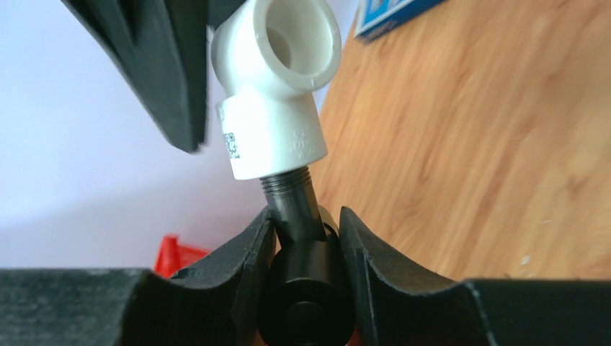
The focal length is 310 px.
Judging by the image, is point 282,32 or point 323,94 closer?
point 282,32

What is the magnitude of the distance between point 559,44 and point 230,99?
34.3 cm

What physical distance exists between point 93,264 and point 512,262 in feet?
2.34

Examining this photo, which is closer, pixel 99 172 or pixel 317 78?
pixel 317 78

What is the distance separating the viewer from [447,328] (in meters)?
0.04

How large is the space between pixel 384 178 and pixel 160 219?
471 mm

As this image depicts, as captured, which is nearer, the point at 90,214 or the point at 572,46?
the point at 572,46

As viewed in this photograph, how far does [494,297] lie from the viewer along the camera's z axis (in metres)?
0.03

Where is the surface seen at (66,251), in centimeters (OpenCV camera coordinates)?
(-47.0, 14.6, 59.1)

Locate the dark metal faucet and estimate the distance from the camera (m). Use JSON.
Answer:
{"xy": [306, 277], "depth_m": 0.091}

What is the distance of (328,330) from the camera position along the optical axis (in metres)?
0.09

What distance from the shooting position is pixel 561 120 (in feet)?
0.91

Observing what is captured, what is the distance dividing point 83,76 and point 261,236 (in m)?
0.60

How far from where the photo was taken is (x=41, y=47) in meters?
0.49

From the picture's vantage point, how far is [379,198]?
0.46m

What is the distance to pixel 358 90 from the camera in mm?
581

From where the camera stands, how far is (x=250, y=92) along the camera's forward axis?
4.01 inches

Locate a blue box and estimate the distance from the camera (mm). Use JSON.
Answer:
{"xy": [389, 14], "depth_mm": 498}

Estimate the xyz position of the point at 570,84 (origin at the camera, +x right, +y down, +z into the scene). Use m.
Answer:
(0.235, -0.083, 0.279)

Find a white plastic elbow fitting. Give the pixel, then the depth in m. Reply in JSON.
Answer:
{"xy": [274, 94], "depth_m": 0.101}
